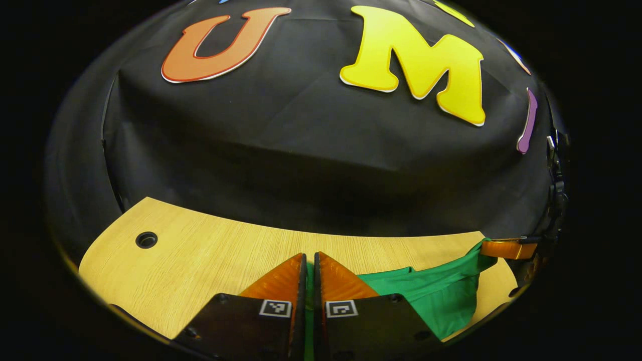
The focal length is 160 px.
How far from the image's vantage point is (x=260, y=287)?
77 mm
